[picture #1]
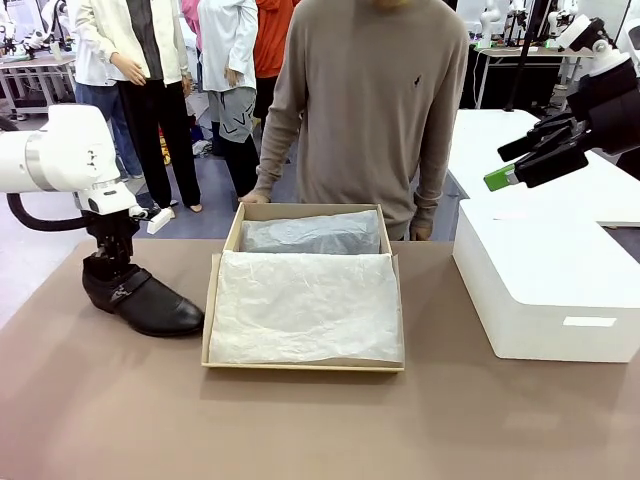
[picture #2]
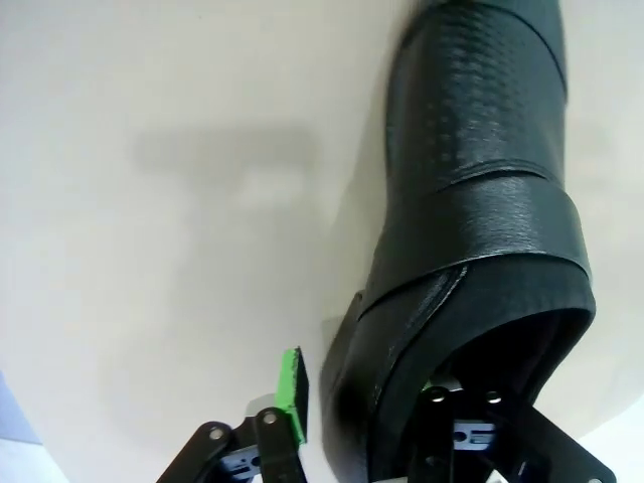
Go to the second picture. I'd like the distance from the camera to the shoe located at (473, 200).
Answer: It's roughly 10.1 centimeters from the lens.
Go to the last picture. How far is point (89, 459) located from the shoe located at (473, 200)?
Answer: Somewhere around 27.1 centimeters.
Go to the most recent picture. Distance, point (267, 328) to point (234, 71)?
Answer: About 11.8 centimeters, straight-line.
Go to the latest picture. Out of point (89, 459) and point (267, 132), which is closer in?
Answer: That's point (267, 132).
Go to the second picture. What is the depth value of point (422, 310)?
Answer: Around 9.4 centimeters.
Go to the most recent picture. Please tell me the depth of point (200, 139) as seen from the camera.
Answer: The depth is 13.8 centimeters.
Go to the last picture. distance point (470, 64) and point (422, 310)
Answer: About 9.3 centimeters.
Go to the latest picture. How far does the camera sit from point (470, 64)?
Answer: Estimated at 11.4 centimeters.
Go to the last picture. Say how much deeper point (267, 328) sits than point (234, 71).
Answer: Approximately 4.1 centimeters.
